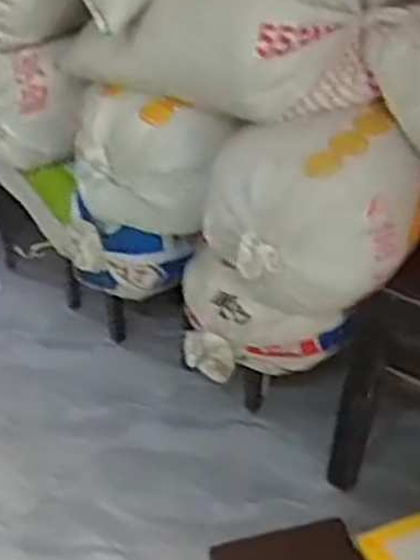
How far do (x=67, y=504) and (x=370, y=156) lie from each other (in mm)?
1026

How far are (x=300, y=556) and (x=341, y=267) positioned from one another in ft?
1.600

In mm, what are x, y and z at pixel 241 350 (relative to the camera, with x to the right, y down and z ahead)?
(64, 147, 1594)

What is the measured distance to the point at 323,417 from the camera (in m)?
1.954

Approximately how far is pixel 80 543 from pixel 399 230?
0.960m

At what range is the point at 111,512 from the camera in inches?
67.26

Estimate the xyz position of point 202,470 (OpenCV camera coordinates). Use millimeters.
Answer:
(-15, 451, 1787)

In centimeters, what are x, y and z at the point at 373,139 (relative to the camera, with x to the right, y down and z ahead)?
(26.2, -22.3, 130.5)

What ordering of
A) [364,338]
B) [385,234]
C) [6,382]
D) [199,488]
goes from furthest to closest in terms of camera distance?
1. [6,382]
2. [199,488]
3. [364,338]
4. [385,234]

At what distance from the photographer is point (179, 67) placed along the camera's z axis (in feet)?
4.604

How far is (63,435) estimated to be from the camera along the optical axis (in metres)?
1.942

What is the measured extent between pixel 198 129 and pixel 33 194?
2.033ft

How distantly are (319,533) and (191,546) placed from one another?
471 millimetres

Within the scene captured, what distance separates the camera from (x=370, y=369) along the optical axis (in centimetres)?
151.3

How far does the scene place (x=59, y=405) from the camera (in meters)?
2.026

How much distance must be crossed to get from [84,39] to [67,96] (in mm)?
156

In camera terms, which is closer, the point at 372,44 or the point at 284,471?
the point at 372,44

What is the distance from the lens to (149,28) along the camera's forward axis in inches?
53.59

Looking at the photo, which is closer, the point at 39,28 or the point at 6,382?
the point at 39,28

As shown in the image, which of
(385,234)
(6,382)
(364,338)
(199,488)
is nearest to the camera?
(385,234)

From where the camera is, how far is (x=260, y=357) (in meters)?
1.599

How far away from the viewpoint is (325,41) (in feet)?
4.356
